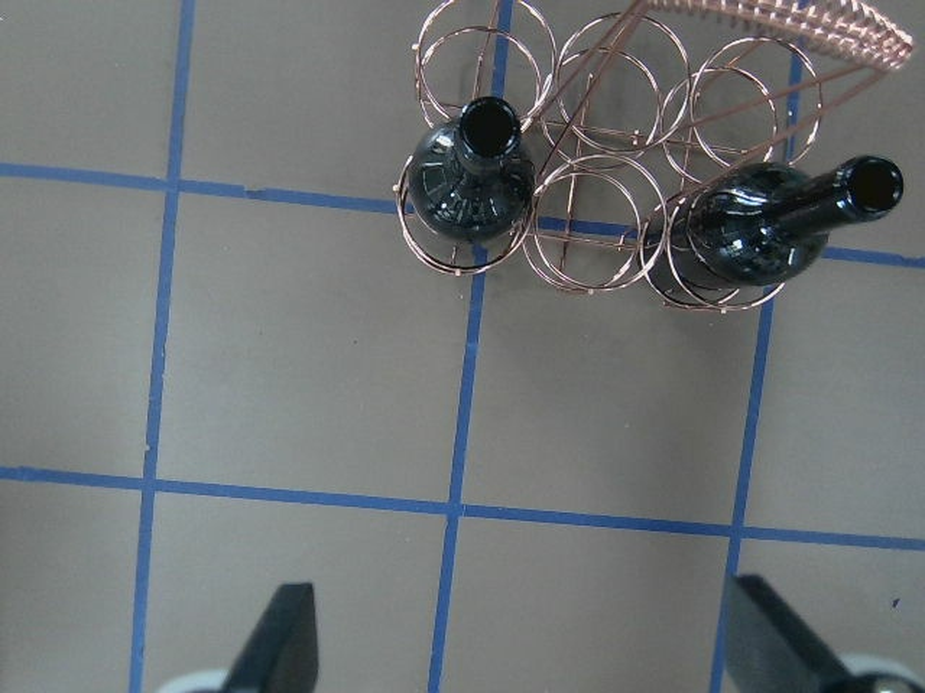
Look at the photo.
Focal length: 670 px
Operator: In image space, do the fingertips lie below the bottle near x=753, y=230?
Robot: yes
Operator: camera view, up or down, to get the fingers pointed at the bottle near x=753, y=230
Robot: up
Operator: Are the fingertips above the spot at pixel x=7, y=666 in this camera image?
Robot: yes
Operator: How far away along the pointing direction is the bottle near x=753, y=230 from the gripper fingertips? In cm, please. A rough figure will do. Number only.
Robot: 22
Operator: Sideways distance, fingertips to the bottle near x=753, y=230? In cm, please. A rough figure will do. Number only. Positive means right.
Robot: +15
